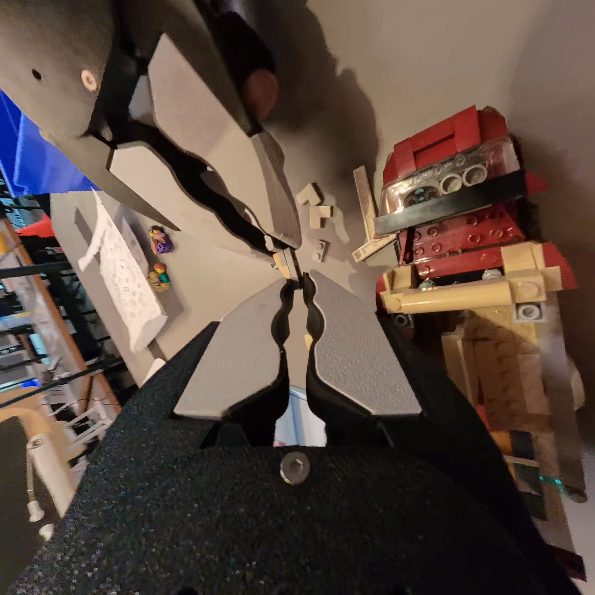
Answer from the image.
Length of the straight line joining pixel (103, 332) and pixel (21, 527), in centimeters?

372 centimeters or so.

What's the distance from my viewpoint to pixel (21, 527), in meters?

That's 0.32 meters.

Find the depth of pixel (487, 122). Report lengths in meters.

Approximately 0.10 meters.

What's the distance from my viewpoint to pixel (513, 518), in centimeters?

I'd estimate 5 centimeters.

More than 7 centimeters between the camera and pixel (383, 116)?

yes

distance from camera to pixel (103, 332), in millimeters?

Its depth is about 3307 millimeters.

